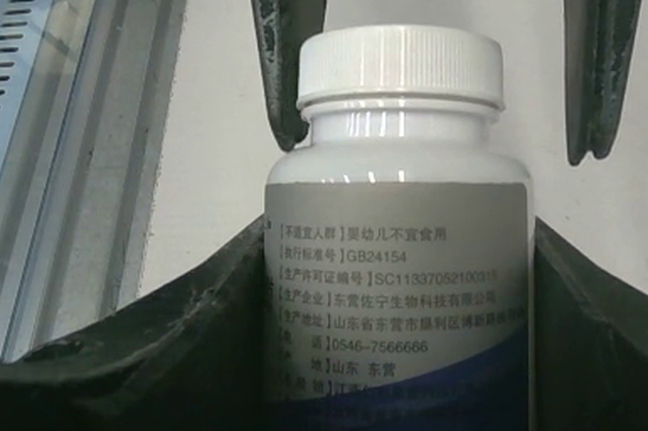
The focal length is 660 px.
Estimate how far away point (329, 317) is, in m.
0.100
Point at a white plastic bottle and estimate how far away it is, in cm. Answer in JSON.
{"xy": [399, 223], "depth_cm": 9.9}
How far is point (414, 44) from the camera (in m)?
0.107
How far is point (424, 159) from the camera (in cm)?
10.3
